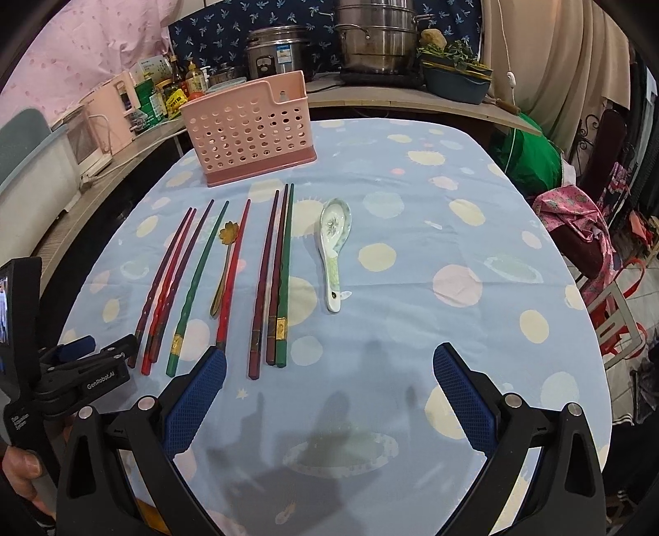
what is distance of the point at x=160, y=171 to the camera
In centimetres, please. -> Approx. 59.0 cm.
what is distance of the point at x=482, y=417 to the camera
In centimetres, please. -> Approx. 6.3 cm.
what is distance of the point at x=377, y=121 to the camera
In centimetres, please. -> Approx. 48.3 cm.
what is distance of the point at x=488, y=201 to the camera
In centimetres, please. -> Approx. 28.4 cm.
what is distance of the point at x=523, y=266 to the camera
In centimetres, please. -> Approx. 21.5 cm.
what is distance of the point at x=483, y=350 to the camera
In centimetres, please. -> Approx. 17.0 cm.
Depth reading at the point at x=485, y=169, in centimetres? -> Approx. 34.2 cm.
